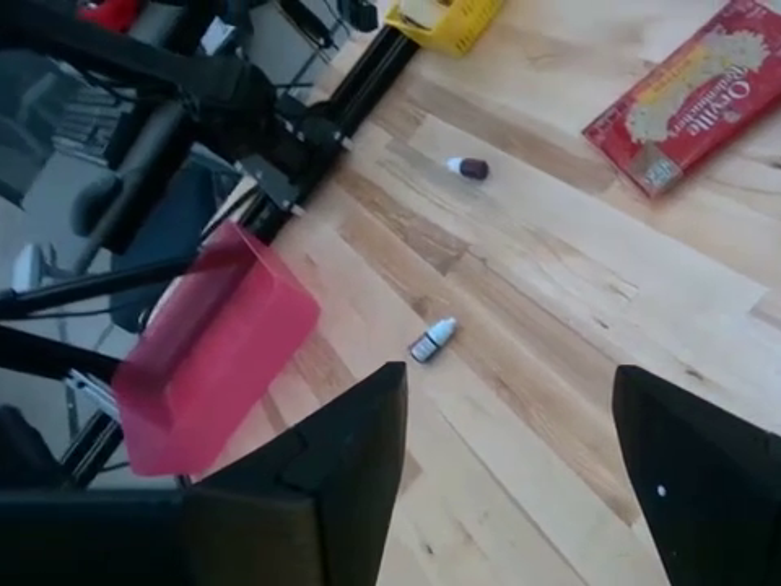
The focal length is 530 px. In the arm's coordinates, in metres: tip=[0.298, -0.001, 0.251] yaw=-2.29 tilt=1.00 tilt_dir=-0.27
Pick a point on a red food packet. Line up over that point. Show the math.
Red food packet: pixel (752, 54)
Spot straight below the gripper: (739, 513)
Offset right in the image ≈ 0.083 m
Offset up in the image ≈ 0.313 m
Image right, in the arm's axes = (cos(yaw), sin(yaw)) = (cos(-2.29), sin(-2.29)) = (-0.659, -0.752)
Image up, in the arm's axes = (-sin(yaw), cos(yaw)) = (0.752, -0.659)
Move = offset right × image right + offset up × image up = 0.083 × (-0.659, -0.752) + 0.313 × (0.752, -0.659) = (0.181, -0.269) m
New position = tip + move = (0.298, -0.001) + (0.181, -0.269) = (0.479, -0.270) m
Length of the move = √(0.181² + (-0.269)²) = 0.324 m
Lined up before the move (within 0.02 m)? 0.324 ≥ 0.02, so no
